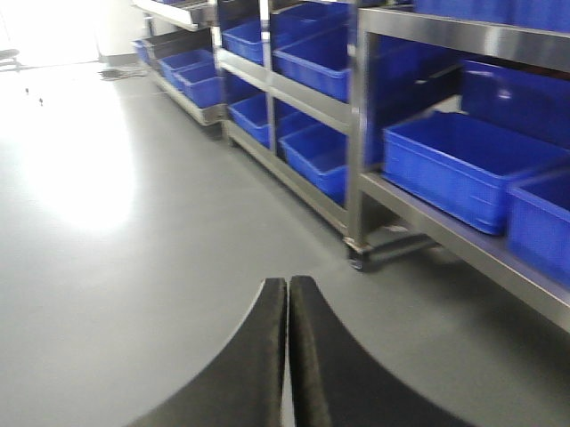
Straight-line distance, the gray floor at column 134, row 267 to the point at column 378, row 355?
That's roughly 0.95 metres.
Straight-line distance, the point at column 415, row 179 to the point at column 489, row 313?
That's roughly 0.52 metres.
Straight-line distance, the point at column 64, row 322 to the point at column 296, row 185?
That's roughly 1.04 metres.
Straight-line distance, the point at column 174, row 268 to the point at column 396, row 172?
That's roughly 0.89 metres.
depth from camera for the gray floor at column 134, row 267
1.68 metres.
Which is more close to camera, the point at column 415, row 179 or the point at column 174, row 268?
That's the point at column 415, row 179.
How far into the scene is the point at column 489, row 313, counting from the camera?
Roughly 1.42 metres from the viewpoint.
